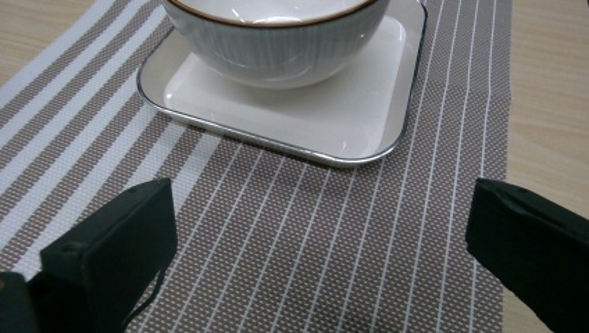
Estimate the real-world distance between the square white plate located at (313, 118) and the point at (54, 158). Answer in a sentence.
In the real scene, the square white plate located at (313, 118) and the point at (54, 158) are separated by 14.5 cm, point to point.
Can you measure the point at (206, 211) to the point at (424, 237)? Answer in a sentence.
Measured in 3D, the distance from the point at (206, 211) to the point at (424, 237) is 10.6 cm.
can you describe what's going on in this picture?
a greyish bowl with a brown rim sits on a white tray with a dark edge, on top of a striped grey-brown and white mat. the mat is laid over a light wooden surface. two dark gripper fingers reach in from the left and right sides.
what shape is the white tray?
it looks like a rectangle with rounded corners.
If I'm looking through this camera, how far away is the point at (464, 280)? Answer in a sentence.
The camera is separated from the point at (464, 280) by 13.3 cm.
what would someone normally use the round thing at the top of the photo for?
it's a bowl, normally used for holding food like soup, rice or cereal.
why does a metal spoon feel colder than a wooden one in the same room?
metal conducts heat away from your hand faster than wood does.
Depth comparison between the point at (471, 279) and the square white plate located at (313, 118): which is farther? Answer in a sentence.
Given the point at (471, 279) and the square white plate located at (313, 118), the farther one from the lens is the square white plate located at (313, 118).
